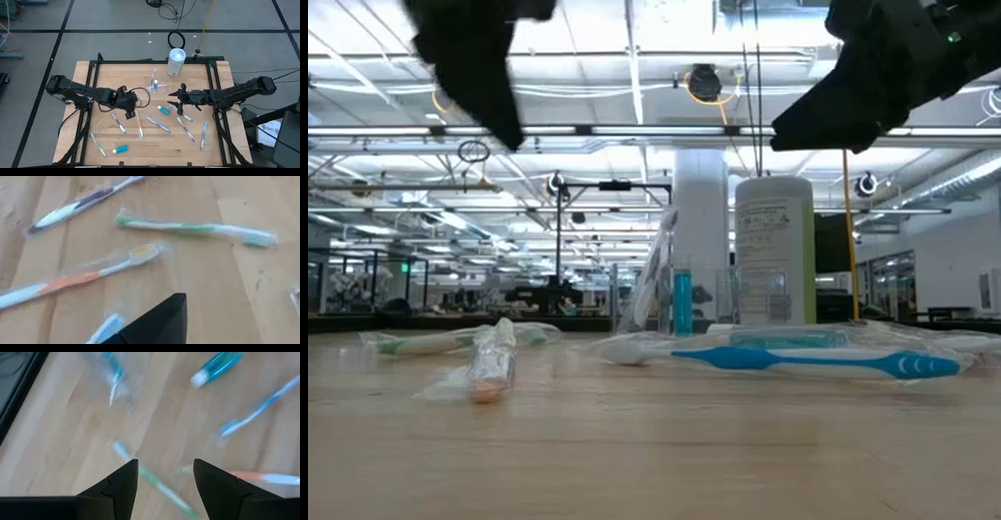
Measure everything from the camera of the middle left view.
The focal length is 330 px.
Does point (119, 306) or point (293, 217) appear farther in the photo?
point (293, 217)

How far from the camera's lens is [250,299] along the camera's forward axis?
0.313 m

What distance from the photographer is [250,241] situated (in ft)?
1.190

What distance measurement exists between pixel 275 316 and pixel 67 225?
27.0cm

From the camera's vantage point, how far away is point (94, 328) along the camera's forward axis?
1.029ft

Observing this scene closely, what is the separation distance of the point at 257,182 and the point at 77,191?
0.254 m

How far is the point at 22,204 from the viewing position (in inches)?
18.30

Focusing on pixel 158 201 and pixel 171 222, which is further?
pixel 158 201

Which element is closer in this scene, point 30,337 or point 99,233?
point 30,337

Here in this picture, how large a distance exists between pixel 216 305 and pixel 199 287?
2.8 centimetres

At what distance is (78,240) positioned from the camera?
403mm

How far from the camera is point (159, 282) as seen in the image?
1.124 ft

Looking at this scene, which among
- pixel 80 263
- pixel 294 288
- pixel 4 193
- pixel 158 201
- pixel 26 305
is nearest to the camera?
pixel 294 288

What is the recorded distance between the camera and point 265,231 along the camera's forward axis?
0.379 m

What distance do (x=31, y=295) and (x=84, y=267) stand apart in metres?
0.057

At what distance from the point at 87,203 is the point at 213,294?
0.216 m

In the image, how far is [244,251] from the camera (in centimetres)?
36.0

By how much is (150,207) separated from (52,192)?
0.142m

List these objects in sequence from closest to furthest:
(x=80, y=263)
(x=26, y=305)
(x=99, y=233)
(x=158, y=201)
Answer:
(x=26, y=305) < (x=80, y=263) < (x=99, y=233) < (x=158, y=201)

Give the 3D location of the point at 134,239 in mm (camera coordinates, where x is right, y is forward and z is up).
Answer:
(-16, 394, 25)

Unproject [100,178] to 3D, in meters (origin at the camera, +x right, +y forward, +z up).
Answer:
(-0.069, 0.494, 0.119)

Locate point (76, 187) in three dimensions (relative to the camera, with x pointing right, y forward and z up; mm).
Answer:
(-100, 483, 102)

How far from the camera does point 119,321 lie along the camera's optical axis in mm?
306
